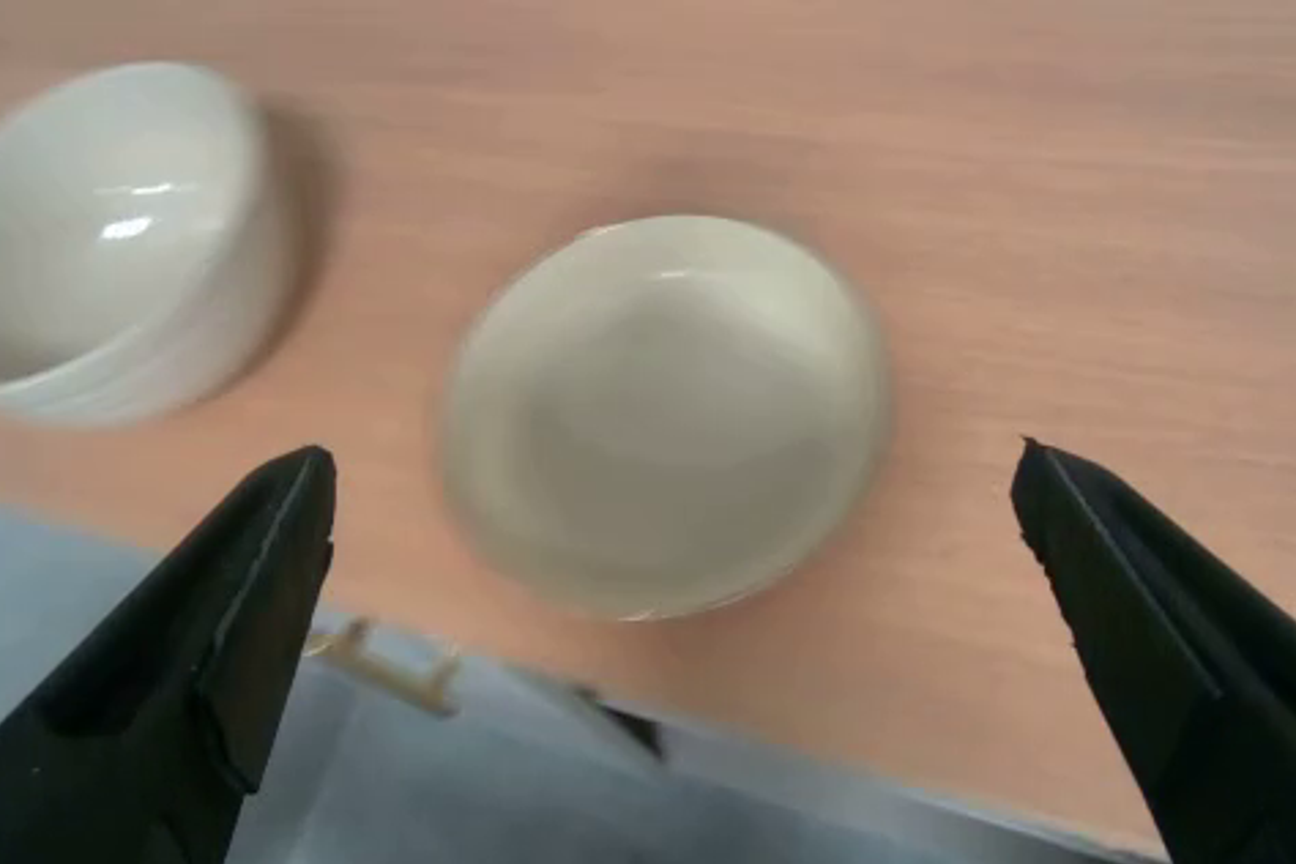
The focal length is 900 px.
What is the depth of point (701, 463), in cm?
30.0
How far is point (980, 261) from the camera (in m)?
0.303
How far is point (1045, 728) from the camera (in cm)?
24.4
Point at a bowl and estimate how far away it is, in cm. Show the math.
Pixel: (668, 411)
Edges: (444, 416), (887, 416)
Span in the image = 887 - 444 = 443 px
Real span ≈ 14.8 cm
Distance = focal length · real span / span in the image = 900 · 14.8 / 443 = 30.1 cm
